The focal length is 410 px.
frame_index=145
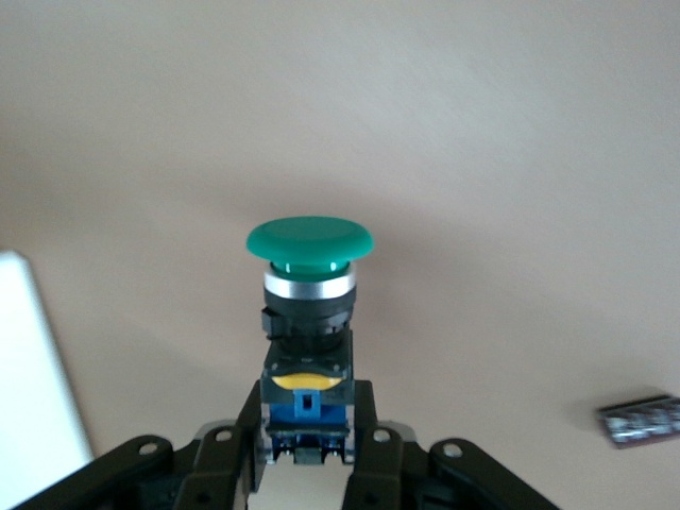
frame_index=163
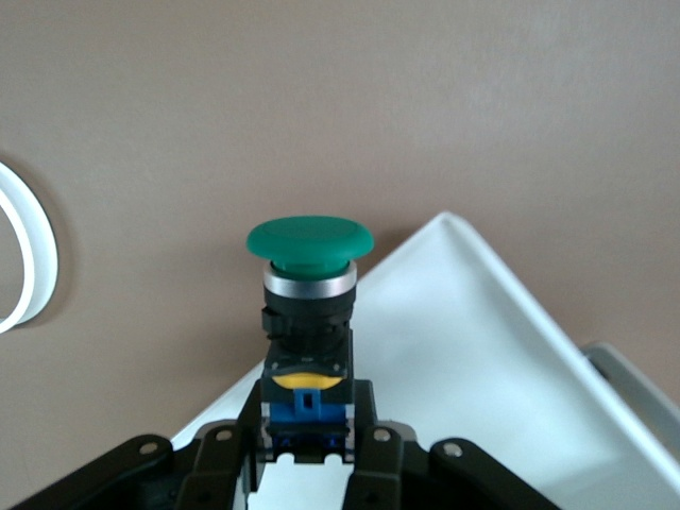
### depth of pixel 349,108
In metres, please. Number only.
0.267

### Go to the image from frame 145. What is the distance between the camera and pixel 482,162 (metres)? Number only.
0.314

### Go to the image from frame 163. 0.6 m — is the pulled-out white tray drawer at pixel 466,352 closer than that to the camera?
yes

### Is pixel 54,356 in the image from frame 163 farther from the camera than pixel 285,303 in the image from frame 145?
yes

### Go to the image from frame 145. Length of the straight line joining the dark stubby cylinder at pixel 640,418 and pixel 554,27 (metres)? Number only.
0.310

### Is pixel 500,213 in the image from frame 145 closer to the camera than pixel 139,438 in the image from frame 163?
no

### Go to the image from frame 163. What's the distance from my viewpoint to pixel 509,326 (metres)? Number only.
0.272

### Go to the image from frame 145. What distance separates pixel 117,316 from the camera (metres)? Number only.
0.379

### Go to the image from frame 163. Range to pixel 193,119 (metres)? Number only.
0.287

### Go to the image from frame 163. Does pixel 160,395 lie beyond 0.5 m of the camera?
no

